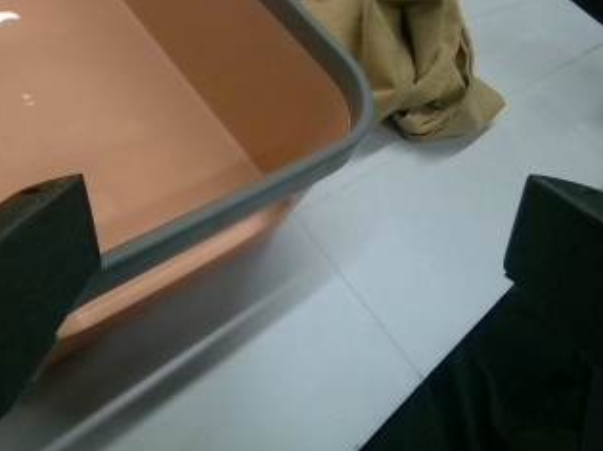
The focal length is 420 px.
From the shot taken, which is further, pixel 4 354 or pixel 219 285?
pixel 219 285

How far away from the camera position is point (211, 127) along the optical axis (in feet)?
0.789

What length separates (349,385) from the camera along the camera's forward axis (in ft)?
0.636

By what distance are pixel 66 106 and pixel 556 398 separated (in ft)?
1.108

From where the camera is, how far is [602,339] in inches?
2.79

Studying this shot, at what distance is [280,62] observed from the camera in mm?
191

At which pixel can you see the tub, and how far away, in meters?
(156, 113), 0.232 meters

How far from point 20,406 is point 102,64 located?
18.6 centimetres

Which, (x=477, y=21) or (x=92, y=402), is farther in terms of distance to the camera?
(x=477, y=21)

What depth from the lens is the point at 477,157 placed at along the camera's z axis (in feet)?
1.056

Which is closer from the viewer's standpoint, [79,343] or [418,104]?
[79,343]

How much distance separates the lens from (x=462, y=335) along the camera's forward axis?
0.233 m

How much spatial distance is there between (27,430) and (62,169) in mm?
117

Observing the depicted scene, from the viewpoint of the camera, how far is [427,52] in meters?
0.270

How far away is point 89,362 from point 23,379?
0.108 meters

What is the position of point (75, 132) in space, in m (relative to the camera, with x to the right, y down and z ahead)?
(-0.117, -0.048, 0.207)

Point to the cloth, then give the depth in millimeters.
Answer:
[424, 64], 272 millimeters

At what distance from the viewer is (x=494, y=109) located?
1.082 feet

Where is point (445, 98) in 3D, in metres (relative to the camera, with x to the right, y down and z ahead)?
(0.096, -0.086, 0.286)
